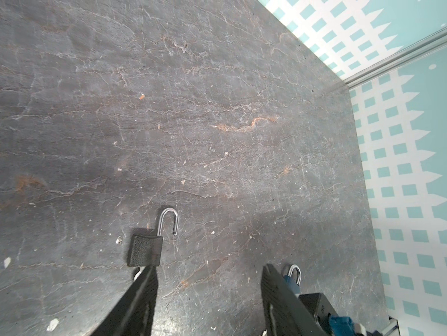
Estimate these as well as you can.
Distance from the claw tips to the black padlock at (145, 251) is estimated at 12.3cm.
